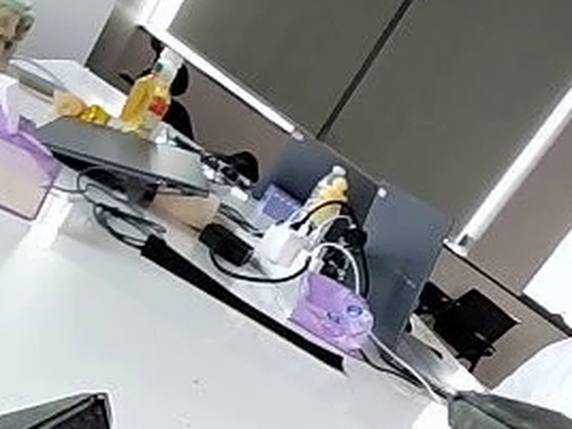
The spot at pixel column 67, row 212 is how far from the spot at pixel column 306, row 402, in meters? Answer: 0.321 metres.
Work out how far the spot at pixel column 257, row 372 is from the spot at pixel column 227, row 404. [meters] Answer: 0.113 metres.
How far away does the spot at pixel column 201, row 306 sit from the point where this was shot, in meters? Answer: 0.674 metres.
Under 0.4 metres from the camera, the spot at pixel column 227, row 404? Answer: No.
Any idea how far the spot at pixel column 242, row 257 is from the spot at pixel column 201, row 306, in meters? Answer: 0.281 metres.
